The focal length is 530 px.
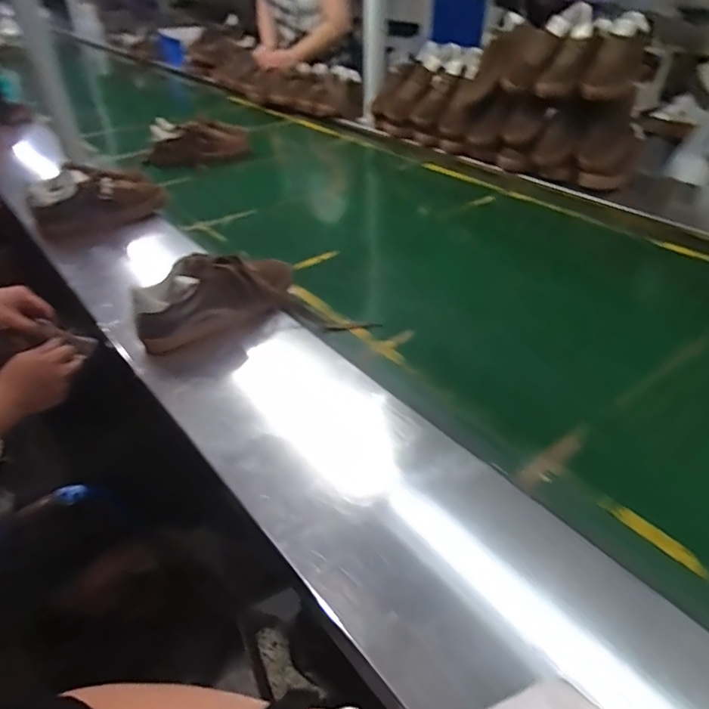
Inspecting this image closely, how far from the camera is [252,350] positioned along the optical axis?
850 mm

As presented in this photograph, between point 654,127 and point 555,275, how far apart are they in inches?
43.38

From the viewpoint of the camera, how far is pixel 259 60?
206.4cm

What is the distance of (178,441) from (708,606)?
2.802 ft

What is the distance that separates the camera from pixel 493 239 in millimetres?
1230

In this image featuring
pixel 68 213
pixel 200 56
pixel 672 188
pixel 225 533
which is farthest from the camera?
pixel 200 56

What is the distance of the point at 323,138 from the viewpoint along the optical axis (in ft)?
5.438

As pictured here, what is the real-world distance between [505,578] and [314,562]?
0.583 feet

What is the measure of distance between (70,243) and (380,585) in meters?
0.962

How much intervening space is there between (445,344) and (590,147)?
70.4 cm

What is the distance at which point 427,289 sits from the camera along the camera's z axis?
1277mm

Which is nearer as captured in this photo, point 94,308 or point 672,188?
point 94,308

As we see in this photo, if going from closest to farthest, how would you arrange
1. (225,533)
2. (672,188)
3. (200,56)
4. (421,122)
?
(225,533) < (421,122) < (672,188) < (200,56)

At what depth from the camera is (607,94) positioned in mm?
1110

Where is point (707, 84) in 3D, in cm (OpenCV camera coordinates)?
(103.4, -79.1, 155.4)

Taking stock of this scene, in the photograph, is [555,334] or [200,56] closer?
[555,334]

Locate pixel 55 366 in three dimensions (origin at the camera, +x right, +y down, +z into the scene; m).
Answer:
(-0.479, 0.019, 0.851)

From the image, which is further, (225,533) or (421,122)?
(421,122)

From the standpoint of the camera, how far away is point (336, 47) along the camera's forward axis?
76.14 inches

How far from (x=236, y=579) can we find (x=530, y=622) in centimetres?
96.4

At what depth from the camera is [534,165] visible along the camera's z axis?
4.135 ft

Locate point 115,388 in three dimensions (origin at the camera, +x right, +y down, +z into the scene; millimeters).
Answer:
(-403, 58, 893)

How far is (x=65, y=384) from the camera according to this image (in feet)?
2.808
